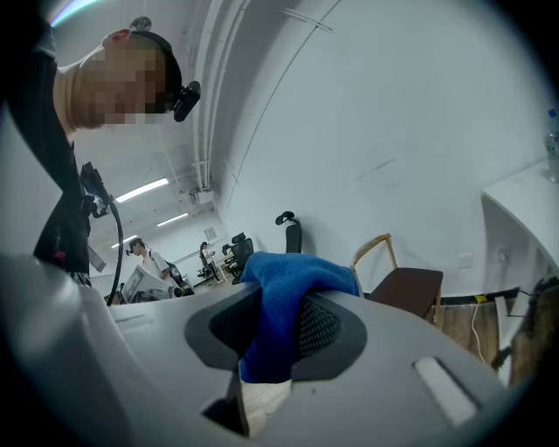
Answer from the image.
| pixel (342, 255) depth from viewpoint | 45 inches |
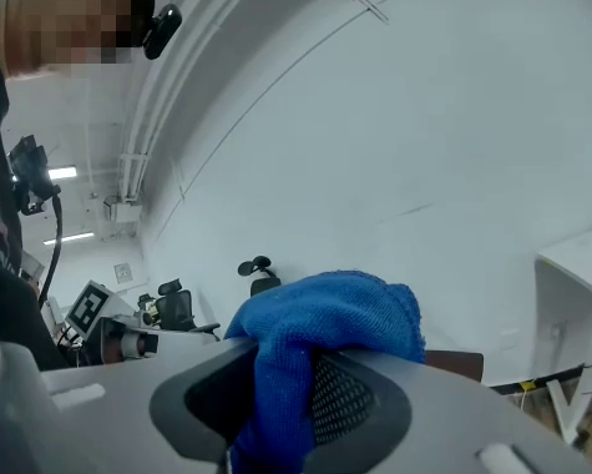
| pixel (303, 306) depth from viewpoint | 4 inches |
